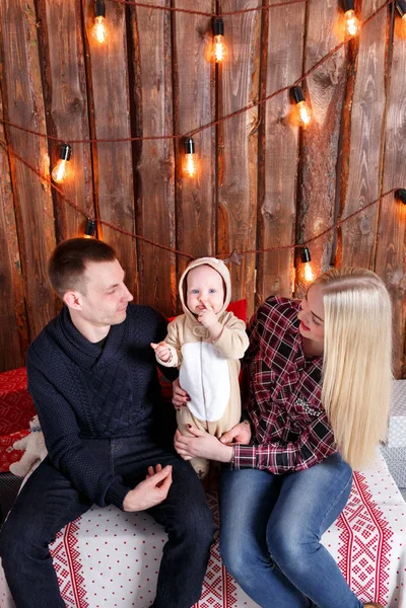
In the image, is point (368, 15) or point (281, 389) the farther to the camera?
point (368, 15)

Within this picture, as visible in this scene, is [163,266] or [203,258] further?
[163,266]

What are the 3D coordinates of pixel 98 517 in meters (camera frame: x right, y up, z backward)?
(-0.36, -0.73, -1.95)

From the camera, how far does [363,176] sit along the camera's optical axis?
8.95ft

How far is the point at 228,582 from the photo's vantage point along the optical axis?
184 centimetres

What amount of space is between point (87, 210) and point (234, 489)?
59.0 inches

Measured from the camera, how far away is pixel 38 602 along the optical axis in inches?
68.9

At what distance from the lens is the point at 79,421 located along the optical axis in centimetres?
205

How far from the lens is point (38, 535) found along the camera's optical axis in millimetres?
1790

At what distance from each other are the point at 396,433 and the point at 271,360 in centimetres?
88

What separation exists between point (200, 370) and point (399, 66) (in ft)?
5.70

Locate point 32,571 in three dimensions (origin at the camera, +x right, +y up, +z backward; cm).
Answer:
(-52, -82, -176)

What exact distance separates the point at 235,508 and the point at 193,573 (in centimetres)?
24

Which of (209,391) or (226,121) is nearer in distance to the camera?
(209,391)

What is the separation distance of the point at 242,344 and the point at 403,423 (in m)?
1.08

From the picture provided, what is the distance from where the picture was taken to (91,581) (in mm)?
1886

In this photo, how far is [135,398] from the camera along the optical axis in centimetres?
209

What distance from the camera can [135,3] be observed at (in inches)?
94.9

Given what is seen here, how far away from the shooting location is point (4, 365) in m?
2.93

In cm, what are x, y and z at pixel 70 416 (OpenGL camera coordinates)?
(-46, -39, -199)

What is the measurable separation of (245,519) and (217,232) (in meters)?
1.43
